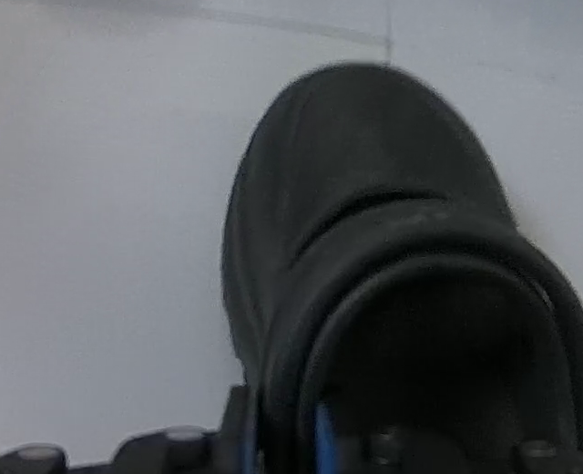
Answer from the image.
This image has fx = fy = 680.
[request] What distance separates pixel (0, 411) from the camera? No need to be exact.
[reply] 230 mm
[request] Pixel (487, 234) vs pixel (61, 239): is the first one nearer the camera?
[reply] yes
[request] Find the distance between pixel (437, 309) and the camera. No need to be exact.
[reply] 137 mm
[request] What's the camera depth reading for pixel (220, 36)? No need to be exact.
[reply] 328 mm
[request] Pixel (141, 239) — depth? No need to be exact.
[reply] 271 mm
